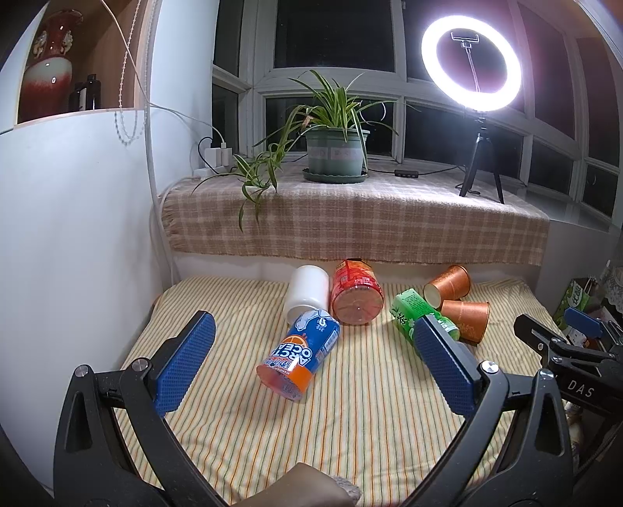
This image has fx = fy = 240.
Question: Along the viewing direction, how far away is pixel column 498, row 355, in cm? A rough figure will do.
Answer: I'd estimate 29 centimetres.

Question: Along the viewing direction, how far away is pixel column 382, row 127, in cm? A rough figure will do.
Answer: I'd estimate 105 centimetres.

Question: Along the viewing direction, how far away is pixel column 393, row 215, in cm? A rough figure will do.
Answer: I'd estimate 42 centimetres.

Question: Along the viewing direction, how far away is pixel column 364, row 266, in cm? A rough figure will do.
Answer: I'd estimate 42 centimetres.

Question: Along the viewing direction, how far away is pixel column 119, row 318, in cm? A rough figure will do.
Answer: I'd estimate 34 centimetres.

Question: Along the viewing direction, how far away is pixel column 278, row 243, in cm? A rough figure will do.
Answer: I'd estimate 47 centimetres.

